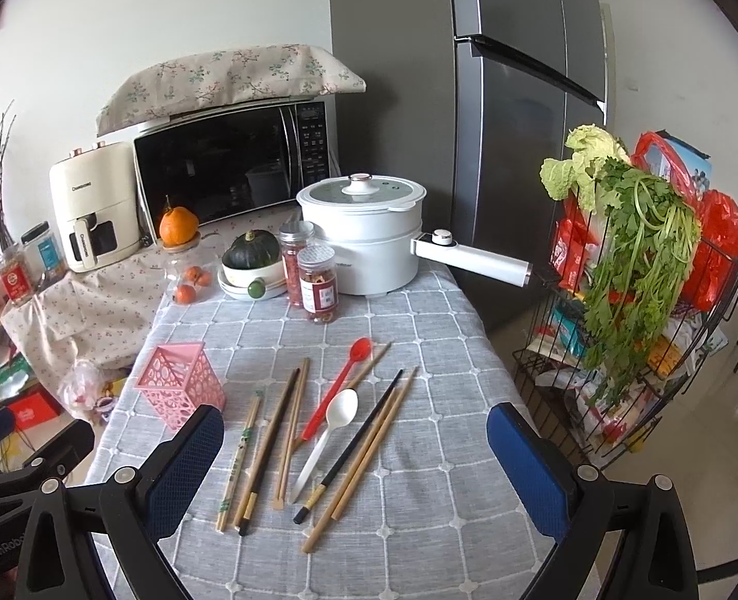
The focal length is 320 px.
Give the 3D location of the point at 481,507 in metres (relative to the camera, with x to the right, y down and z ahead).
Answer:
(0.116, 0.206, 0.255)

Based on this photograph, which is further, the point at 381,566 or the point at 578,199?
the point at 578,199

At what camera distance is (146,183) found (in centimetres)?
50.9

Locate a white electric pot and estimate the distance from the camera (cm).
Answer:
(362, 232), 49.3 cm

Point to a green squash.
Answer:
(252, 255)

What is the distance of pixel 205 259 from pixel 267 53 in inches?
18.38

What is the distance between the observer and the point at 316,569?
20.8 centimetres

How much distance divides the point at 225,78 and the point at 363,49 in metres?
0.438

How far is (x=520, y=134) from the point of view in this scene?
598 millimetres

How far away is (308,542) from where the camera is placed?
0.752ft

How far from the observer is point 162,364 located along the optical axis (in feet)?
1.091

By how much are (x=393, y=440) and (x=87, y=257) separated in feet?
2.322

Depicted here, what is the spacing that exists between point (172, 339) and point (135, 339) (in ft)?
0.946

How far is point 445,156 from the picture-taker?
25.23 inches

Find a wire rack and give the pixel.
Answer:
[663, 366]

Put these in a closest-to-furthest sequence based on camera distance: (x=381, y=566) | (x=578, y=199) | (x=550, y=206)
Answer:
(x=381, y=566)
(x=578, y=199)
(x=550, y=206)

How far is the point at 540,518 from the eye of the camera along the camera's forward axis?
0.201ft

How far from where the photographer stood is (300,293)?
0.536 meters

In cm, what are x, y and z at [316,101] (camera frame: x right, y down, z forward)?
(-11.7, -46.6, 62.9)

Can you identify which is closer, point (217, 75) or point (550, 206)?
point (217, 75)
